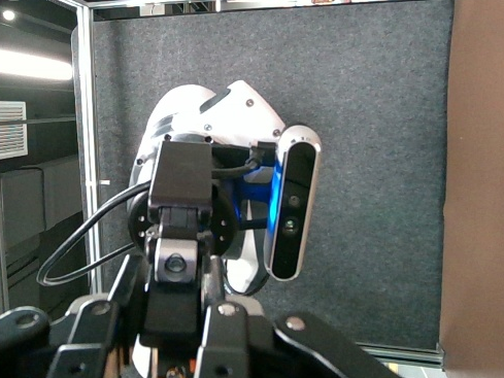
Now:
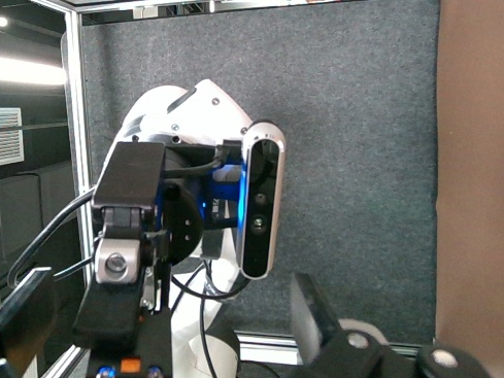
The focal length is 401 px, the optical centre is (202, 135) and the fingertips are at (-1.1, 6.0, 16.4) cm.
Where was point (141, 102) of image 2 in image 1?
[165, 100]
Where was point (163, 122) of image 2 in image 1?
[195, 121]
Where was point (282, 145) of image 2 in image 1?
[319, 148]
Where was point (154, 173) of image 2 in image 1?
[206, 174]
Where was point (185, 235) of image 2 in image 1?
[219, 235]
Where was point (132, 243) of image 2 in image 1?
[190, 244]
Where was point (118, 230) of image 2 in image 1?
[175, 230]
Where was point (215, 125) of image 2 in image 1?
[248, 126]
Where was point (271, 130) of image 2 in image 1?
[307, 133]
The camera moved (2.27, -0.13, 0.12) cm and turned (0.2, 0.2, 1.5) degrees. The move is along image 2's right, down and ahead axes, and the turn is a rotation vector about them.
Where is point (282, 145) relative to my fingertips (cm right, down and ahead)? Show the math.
In image 1: (319, 148)
Lens distortion: small
With the camera's turn undone = (319, 148) rotated by (-0.2, -0.2, -1.5) degrees = (318, 146)
Disparity in x = 318 - 282 = 36 px
Pixels from centre = 318 - 202 = 116 px
Depth = (focal length · move right - pixels from centre · move ahead) / disparity = (401 · 2.27 - 116 · 0.12) / 36 = (910.27 - 13.92) / 36 = 896.35 / 36 = 24.9 cm
Right of the camera = (x - centre x) · depth / focal length = (282 - 202) · 24.9 / 401 = 5.0 cm
Down from the camera = (y - centre y) · depth / focal length = (145 - 135) · 24.9 / 401 = 0.6 cm
From the fingertips = (right, down, depth) - fingertips = (5.0, 0.6, 24.9) - (-1.1, 6.0, 16.4) = (6.1, -5.4, 8.5) cm
If I closed now, would that point be between the fingertips? no
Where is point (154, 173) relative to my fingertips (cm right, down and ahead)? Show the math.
In image 1: (206, 174)
Lens distortion: small
With the camera's turn undone = (206, 174) rotated by (-0.2, -0.2, -1.5) degrees = (206, 175)
Disparity in x = 206 - 154 = 52 px
Pixels from centre = 206 - 202 = 4 px
Depth = (focal length · move right - pixels from centre · move ahead) / disparity = (401 · 2.27 - 4 · 0.12) / 52 = (910.27 - 0.48) / 52 = 909.79 / 52 = 17.5 cm
Right of the camera = (x - centre x) · depth / focal length = (154 - 202) · 17.5 / 401 = -2.1 cm
Down from the camera = (y - centre y) · depth / focal length = (173 - 135) · 17.5 / 401 = 1.7 cm
From the fingertips = (right, down, depth) - fingertips = (-2.1, 1.7, 17.5) - (-1.1, 6.0, 16.4) = (-1.0, -4.3, 1.1) cm
If I closed now, would that point be between the fingertips? no
